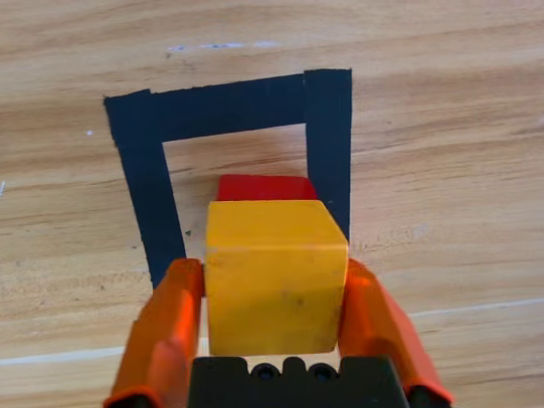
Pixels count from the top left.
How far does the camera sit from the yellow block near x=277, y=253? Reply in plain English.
The distance between the lens and the yellow block near x=277, y=253 is 4.6 in.
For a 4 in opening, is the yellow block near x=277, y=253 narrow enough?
Yes
